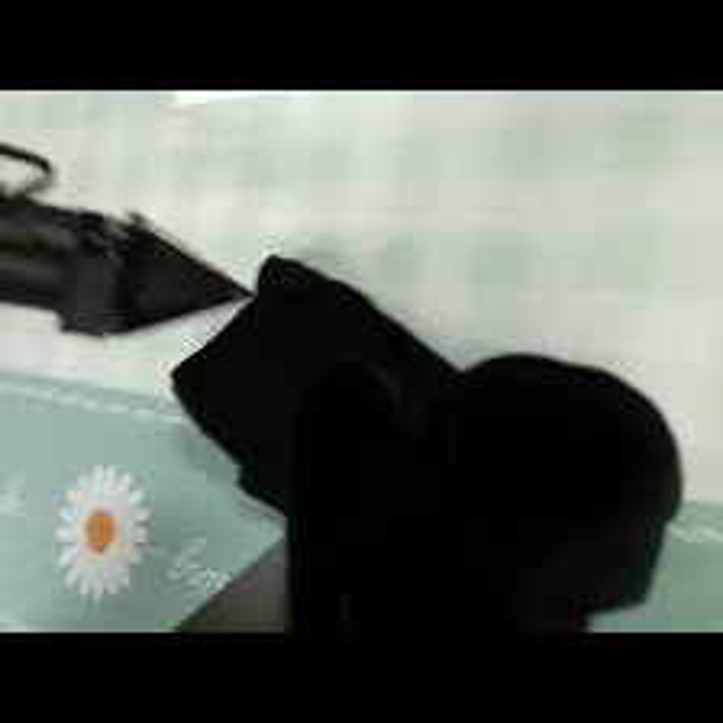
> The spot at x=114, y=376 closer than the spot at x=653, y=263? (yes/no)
No
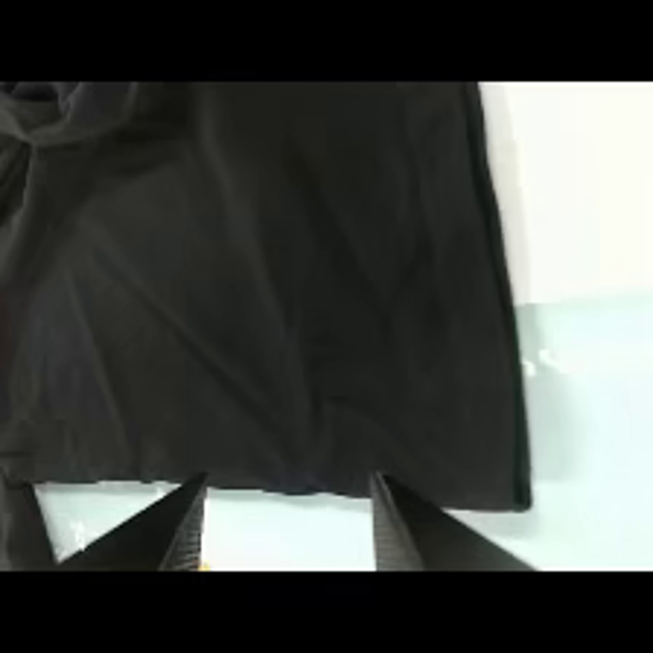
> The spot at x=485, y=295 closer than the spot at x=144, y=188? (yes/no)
Yes
